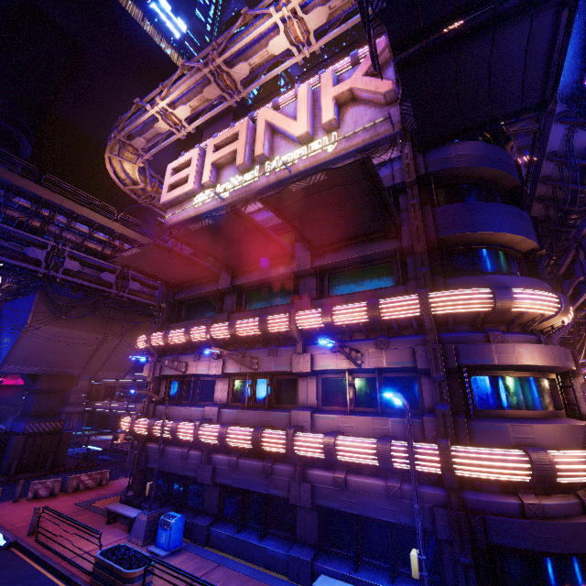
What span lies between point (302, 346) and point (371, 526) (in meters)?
6.62

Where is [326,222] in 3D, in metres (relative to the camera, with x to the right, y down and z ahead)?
(1.35, -2.87, 11.84)

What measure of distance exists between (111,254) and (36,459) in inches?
693

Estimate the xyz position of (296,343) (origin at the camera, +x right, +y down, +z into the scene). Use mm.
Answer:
(138, 2183, 12586)

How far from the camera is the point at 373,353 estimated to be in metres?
11.0

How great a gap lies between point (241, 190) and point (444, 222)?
10681 millimetres

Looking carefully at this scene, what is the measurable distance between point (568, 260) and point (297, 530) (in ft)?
59.4

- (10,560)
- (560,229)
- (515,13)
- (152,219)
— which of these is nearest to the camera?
(515,13)

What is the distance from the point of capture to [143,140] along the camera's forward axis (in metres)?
21.8

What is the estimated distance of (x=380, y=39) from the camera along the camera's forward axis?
1336 centimetres

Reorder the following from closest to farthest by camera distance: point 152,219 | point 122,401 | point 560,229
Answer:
point 560,229 < point 122,401 < point 152,219

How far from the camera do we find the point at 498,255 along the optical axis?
11.2 m

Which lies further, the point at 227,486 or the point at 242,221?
the point at 227,486

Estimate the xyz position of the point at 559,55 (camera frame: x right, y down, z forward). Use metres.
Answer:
(7.69, -6.85, 8.45)

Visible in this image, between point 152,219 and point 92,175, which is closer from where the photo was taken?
point 152,219

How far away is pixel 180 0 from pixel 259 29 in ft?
312

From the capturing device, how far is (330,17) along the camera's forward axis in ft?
49.0

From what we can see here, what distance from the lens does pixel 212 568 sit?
35.3ft

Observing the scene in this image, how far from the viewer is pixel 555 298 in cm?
955

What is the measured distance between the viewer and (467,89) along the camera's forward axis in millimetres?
9711

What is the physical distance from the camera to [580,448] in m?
8.50

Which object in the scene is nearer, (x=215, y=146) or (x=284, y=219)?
(x=284, y=219)

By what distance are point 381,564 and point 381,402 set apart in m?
4.94
